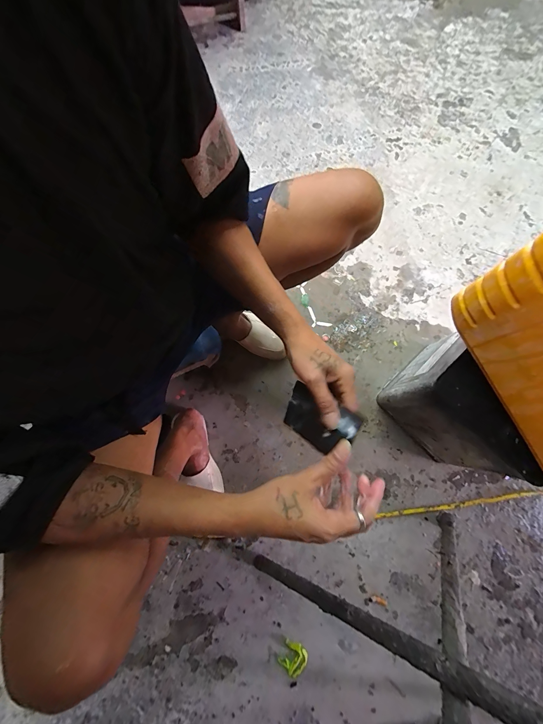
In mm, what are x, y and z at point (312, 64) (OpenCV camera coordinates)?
(151, -1079, 1043)

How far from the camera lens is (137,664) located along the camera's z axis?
63.4 centimetres

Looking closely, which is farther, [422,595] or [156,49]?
[422,595]

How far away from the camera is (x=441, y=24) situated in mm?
1098

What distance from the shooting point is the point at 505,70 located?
40.98 inches

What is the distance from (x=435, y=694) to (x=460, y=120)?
1630mm

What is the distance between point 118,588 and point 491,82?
171.7cm

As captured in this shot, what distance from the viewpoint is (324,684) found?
641 mm

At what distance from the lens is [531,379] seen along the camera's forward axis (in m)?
0.39

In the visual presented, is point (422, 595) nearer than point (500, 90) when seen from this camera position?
Yes

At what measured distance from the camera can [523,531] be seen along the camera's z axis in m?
0.71

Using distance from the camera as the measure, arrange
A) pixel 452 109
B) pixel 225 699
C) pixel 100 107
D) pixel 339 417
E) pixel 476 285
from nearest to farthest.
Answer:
pixel 100 107 < pixel 339 417 < pixel 476 285 < pixel 225 699 < pixel 452 109

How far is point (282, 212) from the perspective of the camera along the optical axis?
44.4 cm

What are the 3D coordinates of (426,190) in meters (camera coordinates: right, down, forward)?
(0.501, -0.551, 0.922)

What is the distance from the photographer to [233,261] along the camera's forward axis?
383 mm

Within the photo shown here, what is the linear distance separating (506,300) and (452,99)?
1.10 m

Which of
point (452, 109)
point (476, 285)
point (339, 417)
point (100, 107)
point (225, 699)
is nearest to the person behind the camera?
point (100, 107)

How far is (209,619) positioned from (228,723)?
202 mm

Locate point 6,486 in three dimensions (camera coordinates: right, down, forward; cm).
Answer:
(-24.2, 11.4, 26.7)

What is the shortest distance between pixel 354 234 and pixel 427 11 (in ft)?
4.63

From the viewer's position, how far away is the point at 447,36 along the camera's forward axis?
108.6 centimetres

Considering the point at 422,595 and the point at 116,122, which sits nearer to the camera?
the point at 116,122

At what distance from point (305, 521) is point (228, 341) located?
1.906 feet
